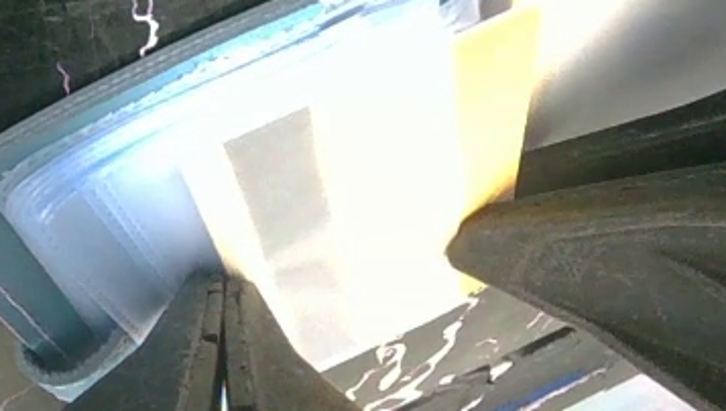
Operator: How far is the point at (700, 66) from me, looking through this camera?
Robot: Around 17.2 centimetres.
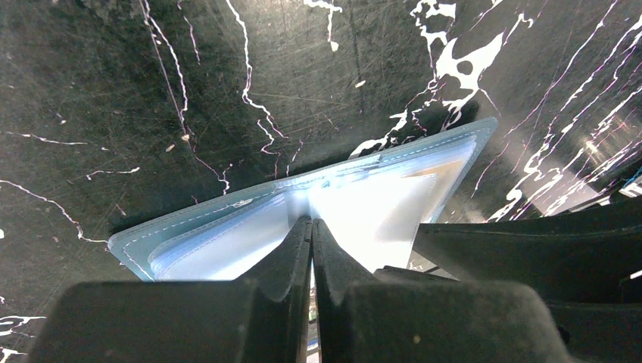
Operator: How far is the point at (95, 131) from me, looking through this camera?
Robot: Around 7.9 centimetres.
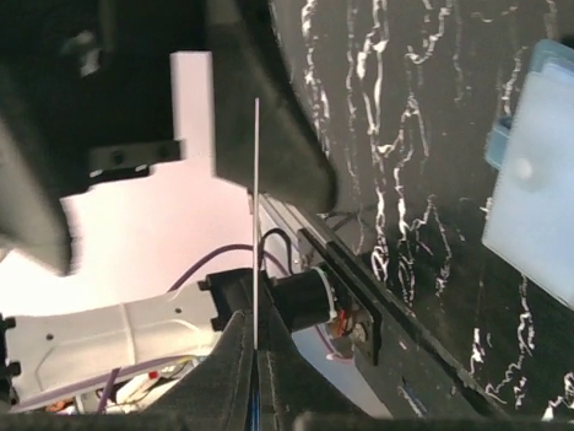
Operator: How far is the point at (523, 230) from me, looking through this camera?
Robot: Around 25.8 centimetres.
